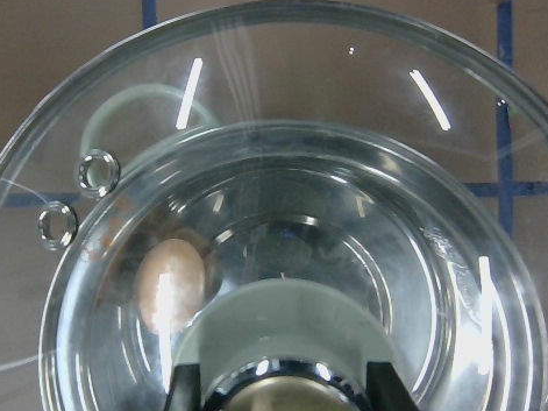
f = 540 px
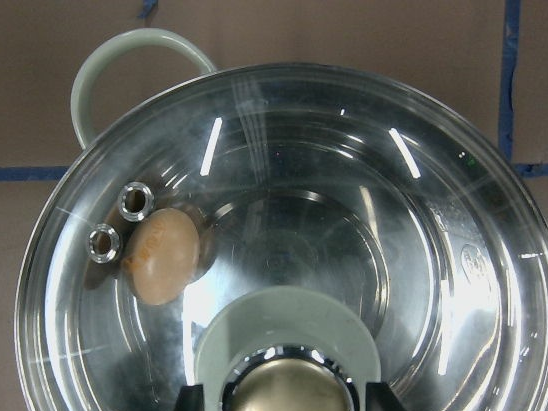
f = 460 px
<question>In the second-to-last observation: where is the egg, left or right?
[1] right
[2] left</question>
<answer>2</answer>
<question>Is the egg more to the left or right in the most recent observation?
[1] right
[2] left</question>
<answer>2</answer>
